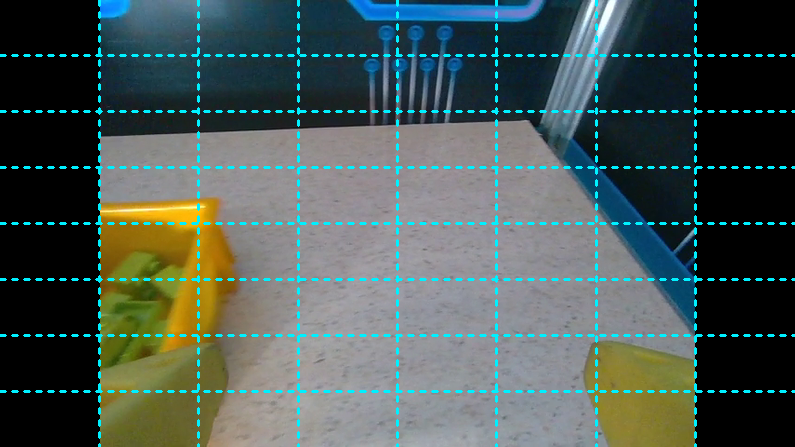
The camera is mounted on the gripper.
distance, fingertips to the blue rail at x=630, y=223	44.4 cm
